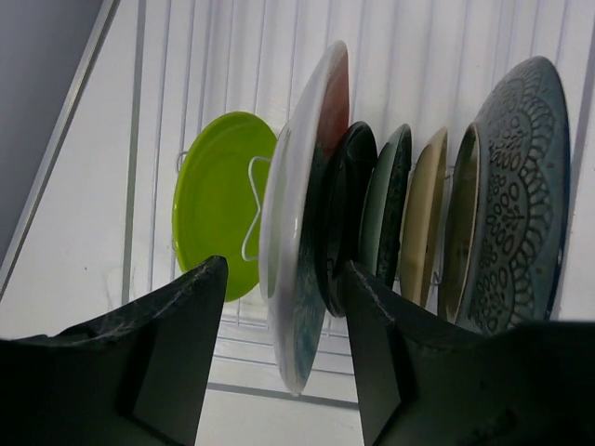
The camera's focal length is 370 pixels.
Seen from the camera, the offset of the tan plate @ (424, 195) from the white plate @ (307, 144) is 7.3 cm right, 1.4 cm down and 7.4 cm forward.
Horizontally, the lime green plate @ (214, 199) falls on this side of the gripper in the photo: left
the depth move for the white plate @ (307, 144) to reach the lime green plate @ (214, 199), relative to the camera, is farther
